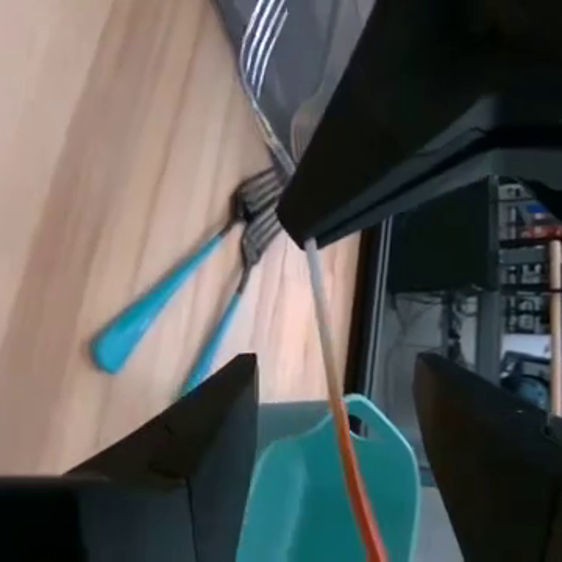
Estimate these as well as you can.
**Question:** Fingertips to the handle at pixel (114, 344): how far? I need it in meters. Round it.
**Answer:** The gap is 0.14m.

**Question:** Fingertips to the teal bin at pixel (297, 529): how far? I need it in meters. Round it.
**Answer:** The gap is 0.26m.

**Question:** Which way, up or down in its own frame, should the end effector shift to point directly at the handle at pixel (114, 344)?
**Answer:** Move the gripper down.

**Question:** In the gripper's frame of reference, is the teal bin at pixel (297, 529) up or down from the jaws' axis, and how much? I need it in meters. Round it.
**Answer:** Move the gripper 0.21m down.

